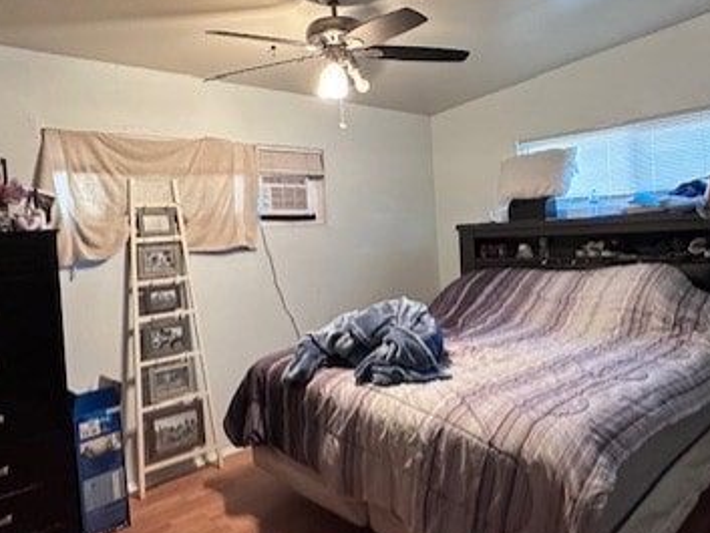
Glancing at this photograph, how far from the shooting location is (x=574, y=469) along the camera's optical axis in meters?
1.38

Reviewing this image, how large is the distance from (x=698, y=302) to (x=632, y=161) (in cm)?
118

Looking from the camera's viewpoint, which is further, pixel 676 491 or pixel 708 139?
pixel 708 139

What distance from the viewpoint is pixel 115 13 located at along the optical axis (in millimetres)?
2333

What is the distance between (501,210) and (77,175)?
265 cm

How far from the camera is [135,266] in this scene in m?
3.07

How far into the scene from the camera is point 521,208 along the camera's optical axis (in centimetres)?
351

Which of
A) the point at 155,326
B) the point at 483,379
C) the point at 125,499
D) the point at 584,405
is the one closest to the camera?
the point at 584,405

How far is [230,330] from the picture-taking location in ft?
11.4

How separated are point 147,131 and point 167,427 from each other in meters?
1.72

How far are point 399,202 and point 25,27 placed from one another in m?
2.71

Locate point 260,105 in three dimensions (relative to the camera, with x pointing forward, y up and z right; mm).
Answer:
(3529, 1115, -625)

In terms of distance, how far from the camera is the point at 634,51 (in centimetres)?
307

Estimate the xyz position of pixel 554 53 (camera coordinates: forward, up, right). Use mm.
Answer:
(3216, 1424, 1336)

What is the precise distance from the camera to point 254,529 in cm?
246

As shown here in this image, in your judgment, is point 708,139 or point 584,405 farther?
point 708,139

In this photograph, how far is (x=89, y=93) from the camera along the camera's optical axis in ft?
9.51

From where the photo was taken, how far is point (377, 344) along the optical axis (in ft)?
7.59

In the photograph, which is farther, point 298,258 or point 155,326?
point 298,258

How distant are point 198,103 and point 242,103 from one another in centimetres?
30

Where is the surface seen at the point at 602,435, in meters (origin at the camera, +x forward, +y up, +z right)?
(1.48, -0.50, 0.74)

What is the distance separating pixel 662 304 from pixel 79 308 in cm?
308

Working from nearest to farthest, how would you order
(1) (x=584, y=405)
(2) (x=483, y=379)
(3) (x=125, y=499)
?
1. (1) (x=584, y=405)
2. (2) (x=483, y=379)
3. (3) (x=125, y=499)
